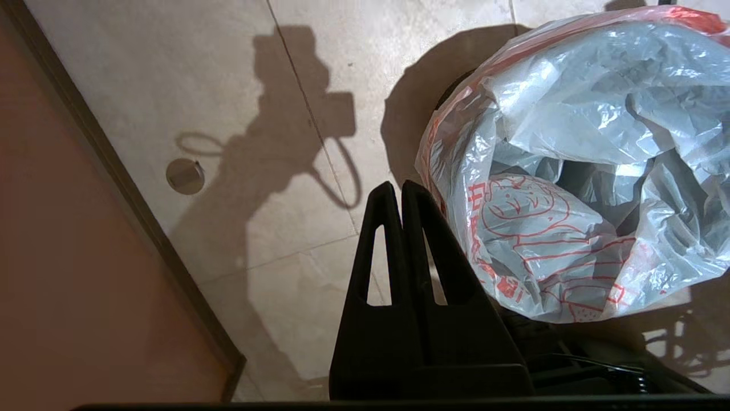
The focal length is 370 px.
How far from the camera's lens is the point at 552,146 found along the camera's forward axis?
36.9 cm

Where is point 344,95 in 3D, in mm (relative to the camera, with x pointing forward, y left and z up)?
(545, 29, 168)

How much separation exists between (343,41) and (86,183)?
0.405 meters

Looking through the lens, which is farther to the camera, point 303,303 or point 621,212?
point 303,303

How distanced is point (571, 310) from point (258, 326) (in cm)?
53.9

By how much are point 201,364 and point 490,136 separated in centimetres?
59.0

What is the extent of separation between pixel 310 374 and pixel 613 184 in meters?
0.620

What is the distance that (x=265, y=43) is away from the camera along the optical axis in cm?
52.0

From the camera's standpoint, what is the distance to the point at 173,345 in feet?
1.876

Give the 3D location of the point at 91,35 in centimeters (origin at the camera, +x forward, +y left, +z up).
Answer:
(51.6, 38.1, 24.3)

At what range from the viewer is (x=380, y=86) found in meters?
0.541

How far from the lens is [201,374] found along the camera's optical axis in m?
0.611

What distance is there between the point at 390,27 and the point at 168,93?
1.105 feet

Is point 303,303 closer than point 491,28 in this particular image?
No

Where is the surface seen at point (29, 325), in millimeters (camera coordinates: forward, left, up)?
(382, 345, -119)

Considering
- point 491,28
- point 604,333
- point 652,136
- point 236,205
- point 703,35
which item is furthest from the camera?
point 604,333

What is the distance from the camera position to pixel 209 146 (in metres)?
0.573

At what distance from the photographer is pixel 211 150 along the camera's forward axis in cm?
57.5

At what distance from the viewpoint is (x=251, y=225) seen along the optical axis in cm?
62.0

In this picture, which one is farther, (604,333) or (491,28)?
(604,333)

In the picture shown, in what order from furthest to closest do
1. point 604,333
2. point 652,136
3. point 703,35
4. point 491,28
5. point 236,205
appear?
point 604,333, point 236,205, point 491,28, point 652,136, point 703,35

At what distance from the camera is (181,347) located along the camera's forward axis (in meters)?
0.585

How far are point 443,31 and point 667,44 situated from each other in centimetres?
29.1
